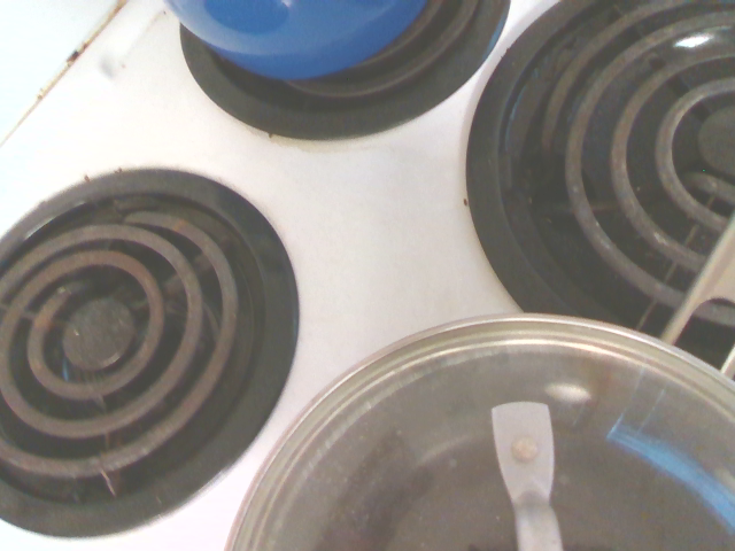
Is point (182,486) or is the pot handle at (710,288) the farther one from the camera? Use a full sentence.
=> In terms of distance to the camera, between point (182,486) and the pot handle at (710,288) the larger belongs to point (182,486).
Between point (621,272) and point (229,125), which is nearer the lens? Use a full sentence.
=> Comparing point (229,125) and point (621,272), the smaller distance from the camera belongs to point (621,272).
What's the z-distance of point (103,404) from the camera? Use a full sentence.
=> From the viewpoint of this photo, point (103,404) is 322 mm away.
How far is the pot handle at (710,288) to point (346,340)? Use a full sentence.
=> From the pot handle at (710,288) to point (346,340) it is 153 mm.
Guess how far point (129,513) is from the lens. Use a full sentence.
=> The camera depth at point (129,513) is 304 mm.
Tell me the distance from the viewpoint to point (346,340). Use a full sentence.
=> Measured from the camera, point (346,340) is 322 mm away.
